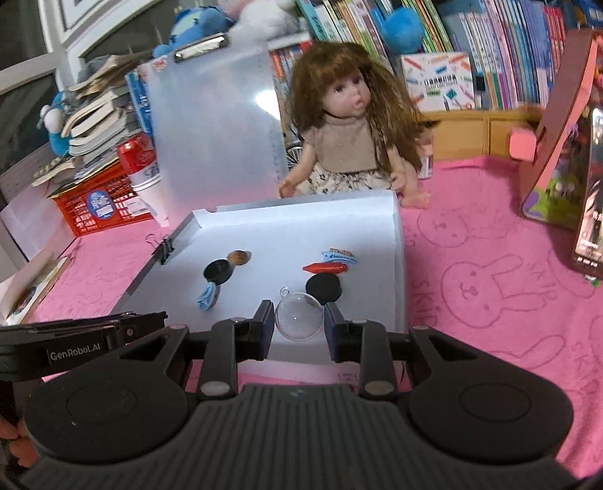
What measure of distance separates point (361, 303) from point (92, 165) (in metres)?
0.580

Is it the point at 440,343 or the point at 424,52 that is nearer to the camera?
the point at 440,343

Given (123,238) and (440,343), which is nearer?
(440,343)

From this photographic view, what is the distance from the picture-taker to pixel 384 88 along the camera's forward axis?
31.7 centimetres

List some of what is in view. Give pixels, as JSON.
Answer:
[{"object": "clear plastic ball", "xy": [299, 317]}]

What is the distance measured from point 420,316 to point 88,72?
2.685 ft

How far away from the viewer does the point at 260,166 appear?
0.417 meters

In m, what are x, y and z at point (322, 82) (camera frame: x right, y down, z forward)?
(0.029, -0.187, 0.296)

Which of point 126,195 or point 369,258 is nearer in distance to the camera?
point 369,258

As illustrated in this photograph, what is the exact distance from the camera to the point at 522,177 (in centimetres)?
28.0

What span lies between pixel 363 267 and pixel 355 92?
20.8cm

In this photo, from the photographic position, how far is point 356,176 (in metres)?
0.386

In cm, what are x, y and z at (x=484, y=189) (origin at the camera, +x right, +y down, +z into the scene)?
(26.5, -7.2, 33.5)

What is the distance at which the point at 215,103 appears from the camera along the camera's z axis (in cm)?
40.4

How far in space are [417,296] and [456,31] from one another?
0.432 m

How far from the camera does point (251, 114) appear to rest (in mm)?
402

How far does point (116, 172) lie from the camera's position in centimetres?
47.8

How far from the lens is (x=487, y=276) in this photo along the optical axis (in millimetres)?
227
